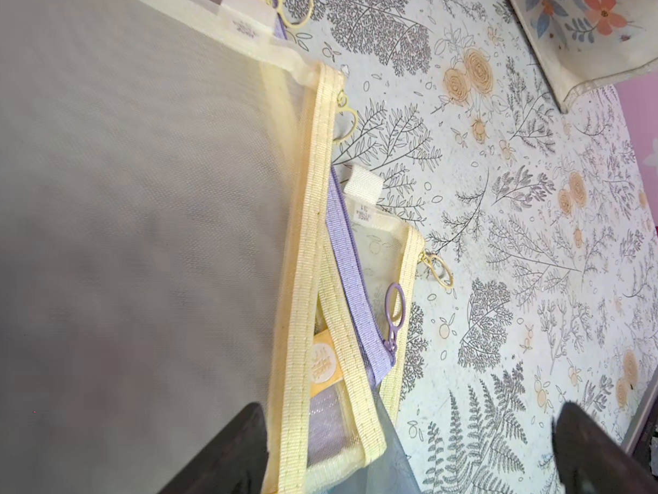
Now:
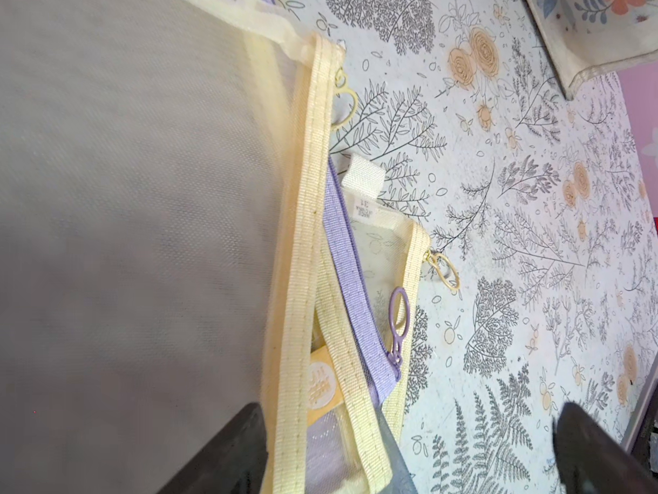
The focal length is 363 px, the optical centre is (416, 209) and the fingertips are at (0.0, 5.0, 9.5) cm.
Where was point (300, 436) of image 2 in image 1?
[304, 403]
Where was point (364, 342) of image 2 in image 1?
[362, 329]
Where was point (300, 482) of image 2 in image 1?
[304, 442]
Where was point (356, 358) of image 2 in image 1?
[354, 341]
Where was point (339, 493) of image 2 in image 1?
[338, 458]
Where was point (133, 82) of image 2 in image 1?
[165, 105]
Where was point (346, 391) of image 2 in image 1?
[345, 369]
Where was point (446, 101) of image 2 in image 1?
[442, 116]
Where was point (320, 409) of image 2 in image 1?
[322, 383]
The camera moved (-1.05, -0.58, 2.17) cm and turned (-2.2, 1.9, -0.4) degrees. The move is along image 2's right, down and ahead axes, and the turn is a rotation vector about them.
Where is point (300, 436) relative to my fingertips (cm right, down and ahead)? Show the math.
Same point in image 1: (304, 403)
Lens distortion: small
Corrected for the turn = (304, 403) rotated by (2.2, -1.9, 0.4) degrees = (292, 387)
Shift in y = 387 - 436 = -49 px
Pixels from centre = 387 - 209 = 178 px
Depth = (focal length · move down - pixels from centre · move ahead) / shift = (363 · (-0.58) - 178 · 2.17) / (-49) = (-210.54 - 386.26) / (-49) = -596.8 / (-49) = 12.2 cm
Right of the camera ≈ -3.9 cm
Down from the camera ≈ 7.1 cm
From the fingertips = (right, down, depth) - fingertips = (-3.9, 7.1, 12.2) - (0.0, 5.0, 9.5) = (-3.9, 2.1, 2.7) cm
Between the fingers? no
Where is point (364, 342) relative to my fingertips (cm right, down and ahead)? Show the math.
Same point in image 1: (362, 329)
Lens distortion: small
Corrected for the turn = (362, 329) rotated by (2.2, -1.9, 0.4) degrees = (350, 314)
Shift in y = 314 - 342 = -28 px
Pixels from centre = 314 - 209 = 105 px
Depth = (focal length · move down - pixels from centre · move ahead) / shift = (363 · (-0.58) - 105 · 2.17) / (-28) = (-210.54 - 227.85) / (-28) = -438.39 / (-28) = 15.7 cm
Right of the camera ≈ -2.3 cm
Down from the camera ≈ 5.4 cm
From the fingertips = (right, down, depth) - fingertips = (-2.3, 5.4, 15.7) - (0.0, 5.0, 9.5) = (-2.3, 0.4, 6.2) cm
Between the fingers? no
